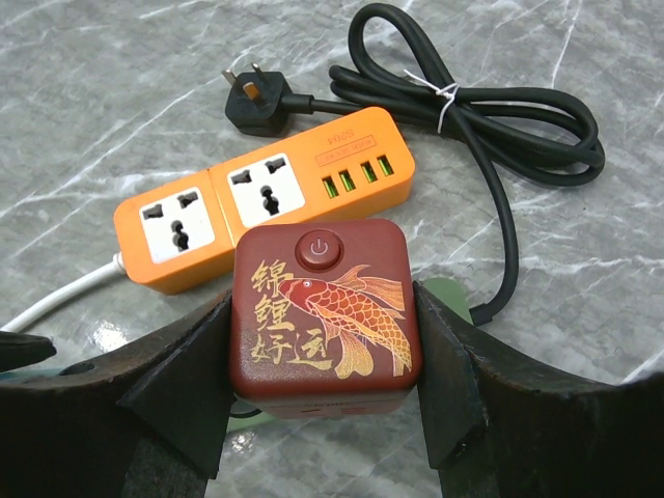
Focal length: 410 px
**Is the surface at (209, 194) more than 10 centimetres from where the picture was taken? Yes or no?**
yes

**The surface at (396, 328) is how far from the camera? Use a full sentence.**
From where the picture was taken, the surface at (396, 328) is about 11.6 centimetres away.

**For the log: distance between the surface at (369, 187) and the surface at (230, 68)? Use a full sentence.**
The vector from the surface at (369, 187) to the surface at (230, 68) has a length of 13.8 centimetres.

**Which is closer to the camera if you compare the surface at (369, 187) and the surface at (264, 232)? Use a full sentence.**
From the camera's viewpoint, the closer of the surface at (369, 187) and the surface at (264, 232) is the surface at (264, 232).

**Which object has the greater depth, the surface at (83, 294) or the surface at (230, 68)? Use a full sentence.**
Of the surface at (83, 294) and the surface at (230, 68), the more remote from the camera is the surface at (230, 68).

